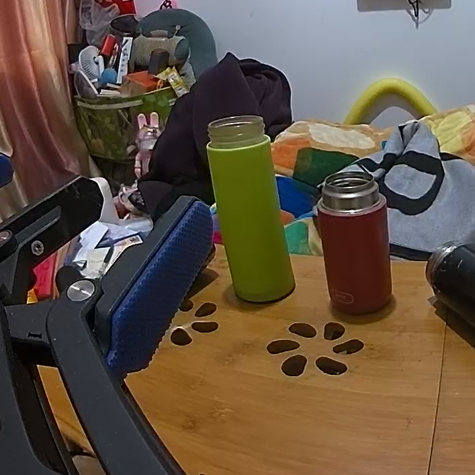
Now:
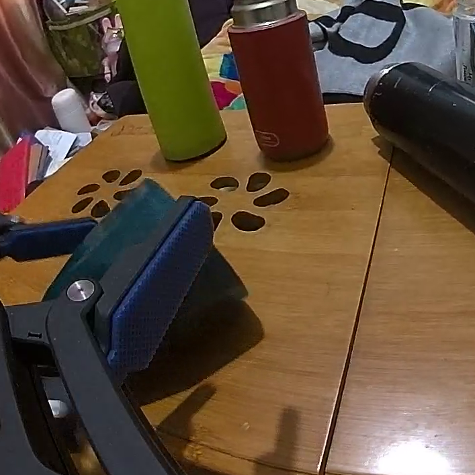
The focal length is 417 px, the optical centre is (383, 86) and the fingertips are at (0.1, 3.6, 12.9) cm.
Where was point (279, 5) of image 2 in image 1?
[365, 196]
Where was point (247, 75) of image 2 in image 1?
[330, 248]
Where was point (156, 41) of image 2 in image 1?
[243, 205]
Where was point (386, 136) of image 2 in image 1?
[442, 299]
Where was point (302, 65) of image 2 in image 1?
[378, 245]
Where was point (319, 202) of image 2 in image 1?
[390, 354]
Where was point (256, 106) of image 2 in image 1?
[335, 272]
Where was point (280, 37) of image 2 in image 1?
[363, 223]
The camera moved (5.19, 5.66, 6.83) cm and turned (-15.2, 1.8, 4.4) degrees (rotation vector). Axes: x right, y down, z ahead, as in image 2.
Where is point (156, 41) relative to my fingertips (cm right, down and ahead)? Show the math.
Same point in image 1: (243, 205)
Lens distortion: too large to triangulate
Depth ≈ 29.8 cm
Right of the camera ≈ -18.3 cm
Down from the camera ≈ -3.6 cm
Offset = (right, down, depth) − fingertips = (-18.3, -3.6, 29.8) − (0.1, 3.6, 12.9) = (-18.4, -7.2, 16.9) cm
Is that point where the fingertips would close? no
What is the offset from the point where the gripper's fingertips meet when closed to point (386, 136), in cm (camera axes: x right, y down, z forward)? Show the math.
Same point in image 1: (442, 299)
Lens distortion: too large to triangulate
Depth ≈ 29.4 cm
Right of the camera = (x − centre x) × depth / focal length = (386 − 383) × 29.4 / 417 = 0.2 cm
Down from the camera = (y − centre y) × depth / focal length = (136 − 86) × 29.4 / 417 = 3.5 cm
Offset = (right, down, depth) − fingertips = (0.2, 3.5, 29.4) − (0.1, 3.6, 12.9) = (0.1, -0.1, 16.5) cm
Is that point where the fingertips would close? no
